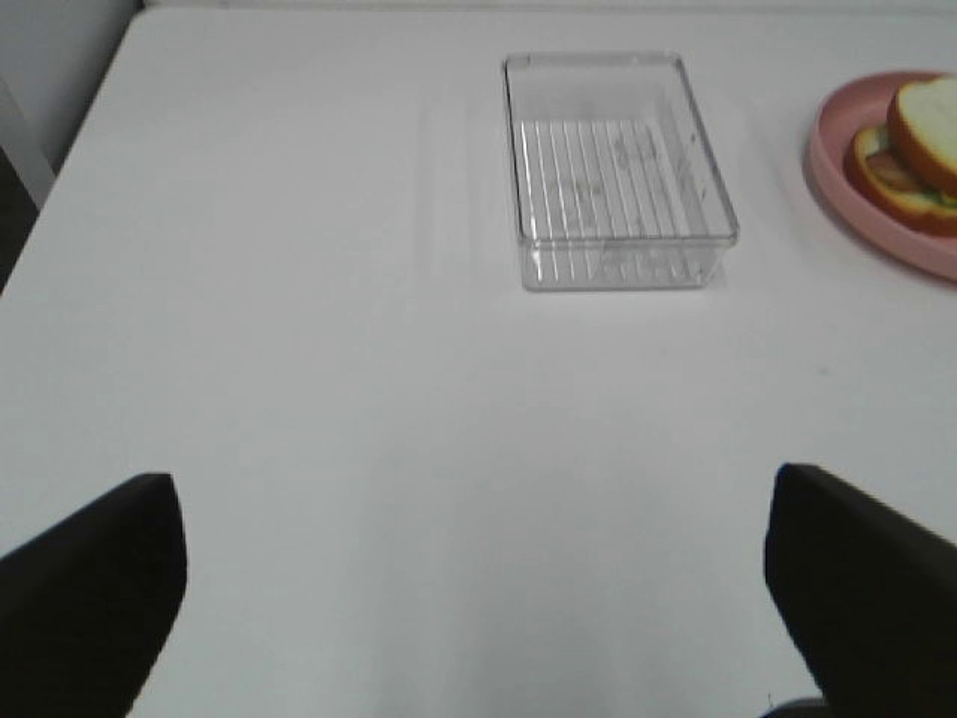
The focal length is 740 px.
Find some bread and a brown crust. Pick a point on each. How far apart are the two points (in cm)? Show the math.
Bread: pixel (875, 172), depth ≈ 51.0 cm
Brown crust: pixel (924, 165), depth ≈ 49.4 cm
Gap in the image plane ≈ 2.4 cm
Depth gap = 51.0 - 49.4 = 1.6 cm
Distance = √(gap in the image plane² + depth gap²) = √(2.4² + 1.6²) = 2.9 cm
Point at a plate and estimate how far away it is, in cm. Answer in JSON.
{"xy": [856, 105], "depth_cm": 57.0}
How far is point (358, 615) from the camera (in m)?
0.348
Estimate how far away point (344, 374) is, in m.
0.433
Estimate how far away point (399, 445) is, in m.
0.405
